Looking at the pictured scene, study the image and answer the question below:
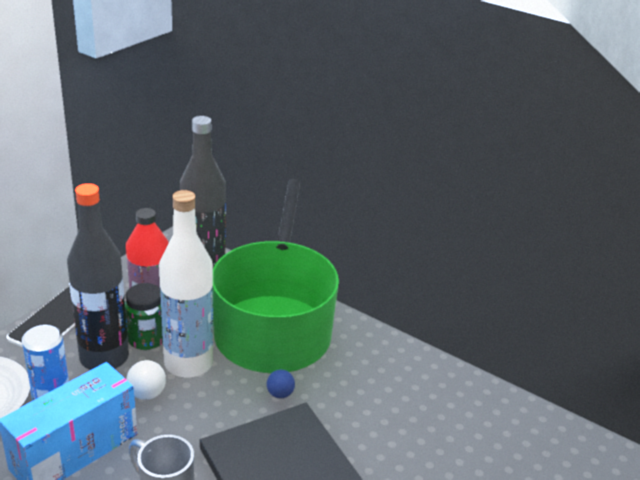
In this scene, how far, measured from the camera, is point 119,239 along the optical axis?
9.724 ft

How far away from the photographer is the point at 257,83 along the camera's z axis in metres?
4.160

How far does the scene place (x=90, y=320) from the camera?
1.235 metres

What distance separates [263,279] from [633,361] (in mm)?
1594

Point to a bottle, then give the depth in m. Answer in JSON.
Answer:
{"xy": [186, 295], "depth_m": 1.205}

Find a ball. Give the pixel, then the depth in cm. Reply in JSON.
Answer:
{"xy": [280, 384], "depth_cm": 124.2}

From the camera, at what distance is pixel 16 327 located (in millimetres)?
1351

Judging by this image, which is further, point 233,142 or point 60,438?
point 233,142

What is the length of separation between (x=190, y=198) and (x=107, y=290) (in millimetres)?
192

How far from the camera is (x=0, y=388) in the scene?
4.076ft

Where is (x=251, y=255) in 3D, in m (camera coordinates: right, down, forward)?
(-0.115, 0.026, 1.411)

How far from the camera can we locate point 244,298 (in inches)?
57.10

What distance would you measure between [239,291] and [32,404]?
43.2 centimetres

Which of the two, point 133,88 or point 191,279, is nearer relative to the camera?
point 191,279

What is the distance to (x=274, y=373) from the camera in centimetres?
125.4

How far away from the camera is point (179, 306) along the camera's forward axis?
1.216 m

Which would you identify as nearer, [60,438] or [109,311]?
[60,438]

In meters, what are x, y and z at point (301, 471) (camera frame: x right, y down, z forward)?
(-0.025, 0.309, 1.128)

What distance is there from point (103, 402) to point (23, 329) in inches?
12.35
